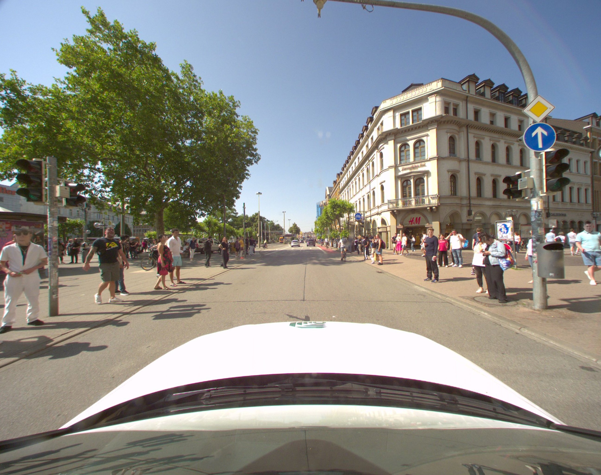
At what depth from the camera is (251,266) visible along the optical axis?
12.6 meters

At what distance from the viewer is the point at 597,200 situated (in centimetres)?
3217

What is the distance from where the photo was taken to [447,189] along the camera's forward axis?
73.5 feet

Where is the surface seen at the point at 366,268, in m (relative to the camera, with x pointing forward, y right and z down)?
(12.01, 3.29, 1.68)

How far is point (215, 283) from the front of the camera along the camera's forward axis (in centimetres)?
814

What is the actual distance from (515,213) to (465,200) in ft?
13.5

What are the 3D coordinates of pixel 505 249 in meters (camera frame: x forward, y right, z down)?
(5.41, 4.83, 0.31)

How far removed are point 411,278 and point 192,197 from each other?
65.8 ft

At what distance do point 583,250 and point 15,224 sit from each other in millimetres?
22521

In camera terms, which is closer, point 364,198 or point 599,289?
point 599,289

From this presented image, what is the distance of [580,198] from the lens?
30799 millimetres

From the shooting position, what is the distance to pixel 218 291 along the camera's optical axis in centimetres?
678

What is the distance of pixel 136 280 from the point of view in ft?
29.1

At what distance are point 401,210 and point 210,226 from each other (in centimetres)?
3006

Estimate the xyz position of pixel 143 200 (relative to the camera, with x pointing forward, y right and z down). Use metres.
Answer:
(17.86, -12.77, -2.79)

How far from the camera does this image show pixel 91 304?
219 inches

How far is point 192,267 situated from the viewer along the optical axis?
42.1ft

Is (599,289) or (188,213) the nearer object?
(599,289)

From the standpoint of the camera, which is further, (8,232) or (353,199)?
(353,199)

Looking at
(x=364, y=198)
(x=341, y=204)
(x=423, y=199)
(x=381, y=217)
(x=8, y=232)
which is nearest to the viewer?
(x=8, y=232)

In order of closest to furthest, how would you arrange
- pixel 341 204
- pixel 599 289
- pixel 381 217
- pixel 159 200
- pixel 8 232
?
1. pixel 599 289
2. pixel 8 232
3. pixel 159 200
4. pixel 381 217
5. pixel 341 204

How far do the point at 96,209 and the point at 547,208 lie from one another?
112 metres

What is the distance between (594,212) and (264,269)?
47061 millimetres
